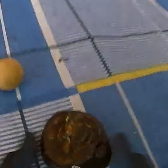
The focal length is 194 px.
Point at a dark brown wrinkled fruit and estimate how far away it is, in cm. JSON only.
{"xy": [76, 145], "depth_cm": 10.4}
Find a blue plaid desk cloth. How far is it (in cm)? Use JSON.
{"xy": [139, 23], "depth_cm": 21.1}
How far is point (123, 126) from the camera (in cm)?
14.1
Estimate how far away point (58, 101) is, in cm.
14.4
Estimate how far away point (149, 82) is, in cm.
16.7
